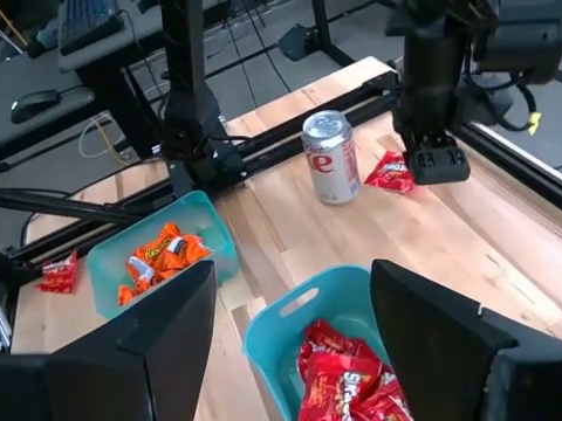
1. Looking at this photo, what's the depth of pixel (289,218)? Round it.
0.56 m, roughly.
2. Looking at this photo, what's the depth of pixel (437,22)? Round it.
0.34 m, roughly.
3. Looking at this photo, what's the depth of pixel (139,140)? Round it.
0.99 m, roughly.
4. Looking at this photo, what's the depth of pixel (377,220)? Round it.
0.52 m, roughly.
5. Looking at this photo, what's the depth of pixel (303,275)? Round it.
0.49 m, roughly.
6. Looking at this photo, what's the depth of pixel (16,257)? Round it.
0.61 m, roughly.
